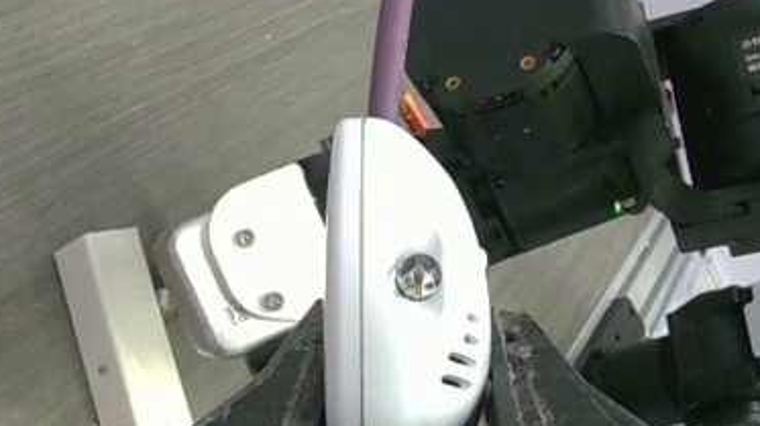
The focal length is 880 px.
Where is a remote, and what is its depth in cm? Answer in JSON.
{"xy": [384, 327], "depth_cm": 9.6}
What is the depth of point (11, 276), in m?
0.350
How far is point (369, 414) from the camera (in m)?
0.094
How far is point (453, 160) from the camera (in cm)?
30.6
